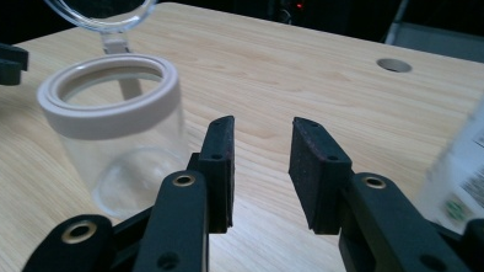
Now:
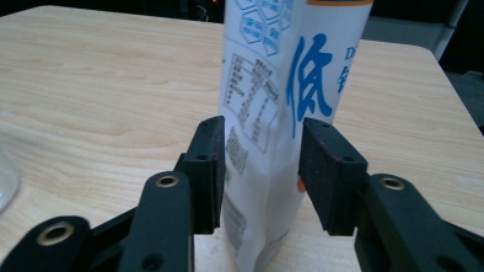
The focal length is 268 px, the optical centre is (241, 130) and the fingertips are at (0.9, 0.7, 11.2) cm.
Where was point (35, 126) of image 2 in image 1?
[188, 117]
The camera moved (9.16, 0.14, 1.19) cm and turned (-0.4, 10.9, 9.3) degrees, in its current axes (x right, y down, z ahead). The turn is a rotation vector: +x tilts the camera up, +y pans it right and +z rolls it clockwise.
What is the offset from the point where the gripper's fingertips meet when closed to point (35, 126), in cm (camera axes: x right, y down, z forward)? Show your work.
Same point in image 1: (188, 117)
Lens distortion: small
Corrected for the turn = (188, 117) rotated by (0.4, -10.9, -9.3) degrees = (131, 128)
Shift in x = 131 − 35 = 96 px
Pixels from centre = 131 − 241 = -110 px
Depth = (focal length × move right − pixels from centre × move ahead) / shift = (268 × 9.16 − (-110) × 1.19) / 96 = (2454.88 − (-130.9)) / 96 = 2585.78 / 96 = 26.9 cm
Right of the camera ≈ -21.0 cm
Down from the camera ≈ -0.4 cm
From the fingertips = (right, down, depth) − fingertips = (-21.0, -0.4, 26.9) − (0.9, 0.7, 11.2) = (-21.9, -1.1, 15.7) cm
Would the fingertips close on that exact spot? no
